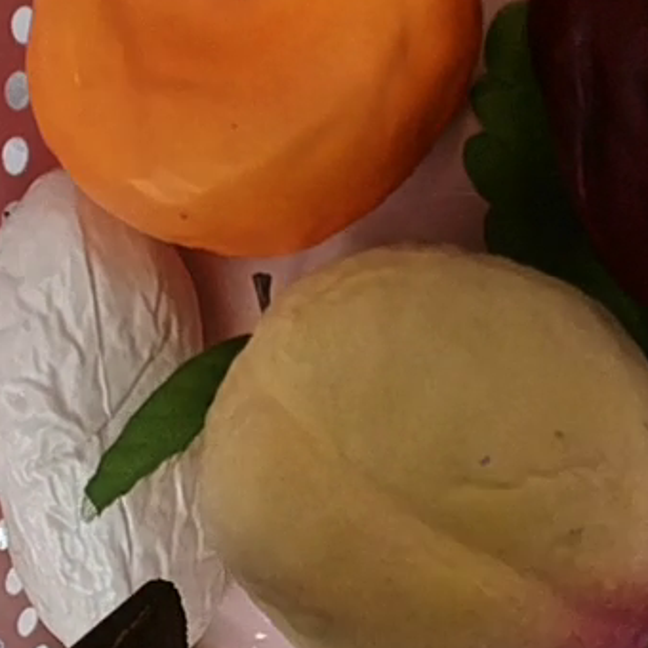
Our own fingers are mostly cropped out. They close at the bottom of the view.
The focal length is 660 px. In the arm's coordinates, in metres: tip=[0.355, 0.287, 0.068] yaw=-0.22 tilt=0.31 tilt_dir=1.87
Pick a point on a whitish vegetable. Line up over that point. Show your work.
Whitish vegetable: at (86, 321)
Going straight down, the gripper lands at: (428, 619)
Error right in the picture: about -0.064 m
Error up in the picture: about 0.042 m
Picture right, in the arm's axes = (cos(yaw), sin(yaw)) = (cos(-0.22), sin(-0.22)) = (0.976, -0.218)
Picture up, in the arm's axes = (-sin(yaw), cos(yaw)) = (0.218, 0.976)
Move = error right * picture right + error up * picture up = -0.064 * (0.976, -0.218) + 0.042 * (0.218, 0.976) = (-0.053, 0.055) m
New position = tip + move = (0.355, 0.287) + (-0.053, 0.055) = (0.302, 0.342) m
Distance to move = sqrt((-0.053)^2 + 0.055^2) = 0.076 m
Lined up already (within 0.02 m)? 0.076 >= 0.02, so no
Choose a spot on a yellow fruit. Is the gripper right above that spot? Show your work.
Yellow fruit: at (443, 492)
Going straight down, the gripper lands at: (428, 619)
Error right in the picture: about 0.004 m
Error up in the picture: about 0.032 m
Picture right, in the arm's axes = (cos(yaw), sin(yaw)) = (cos(-0.22), sin(-0.22)) = (0.976, -0.218)
Picture up, in the arm's axes = (-sin(yaw), cos(yaw)) = (0.218, 0.976)
Move = error right * picture right + error up * picture up = 0.004 * (0.976, -0.218) + 0.032 * (0.218, 0.976) = (0.011, 0.030) m
New position = tip + move = (0.355, 0.287) + (0.011, 0.030) = (0.366, 0.317) m
Distance to move = sqrt(0.011^2 + 0.030^2) = 0.032 m
Lined up (within 0.02 m)? 0.032 >= 0.02, so no
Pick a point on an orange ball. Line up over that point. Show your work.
Orange ball: at (256, 35)
Going straight down, the gripper lands at: (428, 619)
Error right in the picture: about -0.023 m
Error up in the picture: about 0.086 m
Picture right, in the arm's axes = (cos(yaw), sin(yaw)) = (cos(-0.22), sin(-0.22)) = (0.976, -0.218)
Picture up, in the arm's axes = (-sin(yaw), cos(yaw)) = (0.218, 0.976)
Move = error right * picture right + error up * picture up = -0.023 * (0.976, -0.218) + 0.086 * (0.218, 0.976) = (-0.004, 0.089) m
New position = tip + move = (0.355, 0.287) + (-0.004, 0.089) = (0.351, 0.376) m
Distance to move = sqrt((-0.004)^2 + 0.089^2) = 0.089 m
Lined up already (within 0.02 m)? 0.089 >= 0.02, so no
